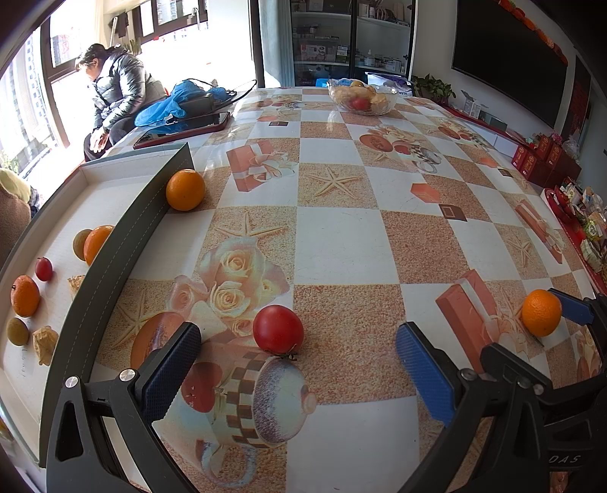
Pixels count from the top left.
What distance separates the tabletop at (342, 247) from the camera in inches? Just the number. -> 5.8
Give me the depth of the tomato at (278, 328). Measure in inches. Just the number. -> 3.9
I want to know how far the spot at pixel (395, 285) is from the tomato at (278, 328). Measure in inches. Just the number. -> 3.0
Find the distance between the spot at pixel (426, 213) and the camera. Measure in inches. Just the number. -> 6.7
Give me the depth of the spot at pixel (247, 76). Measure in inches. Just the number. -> 43.4
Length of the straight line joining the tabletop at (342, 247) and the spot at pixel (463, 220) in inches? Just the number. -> 4.8
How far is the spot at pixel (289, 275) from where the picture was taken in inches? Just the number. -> 5.3
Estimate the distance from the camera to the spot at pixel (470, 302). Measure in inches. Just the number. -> 4.7
